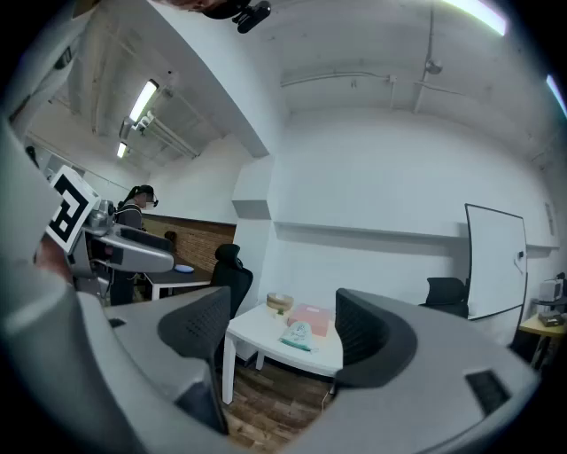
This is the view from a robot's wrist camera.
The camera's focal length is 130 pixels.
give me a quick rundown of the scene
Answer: Wrist-style fisheye view of a white-walled room with a wood-look floor, with two grey gripper fingers in the foreground. Between them is a white table holding a tan round container, a pink flat item and a white and green packet. There's a person in a dark cap on the left and a whiteboard on the right.
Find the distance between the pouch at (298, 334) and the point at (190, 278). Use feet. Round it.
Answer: The segment joining the pouch at (298, 334) and the point at (190, 278) has a length of 4 ft.
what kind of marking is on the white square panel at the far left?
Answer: black and white fiducial-style marker
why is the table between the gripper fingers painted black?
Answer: It isn't, that table is white.
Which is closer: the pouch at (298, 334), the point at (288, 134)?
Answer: Of the pouch at (298, 334) and the point at (288, 134), the shallower in depth is the pouch at (298, 334).
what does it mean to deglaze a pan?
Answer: adding liquid to loosen the browned bits
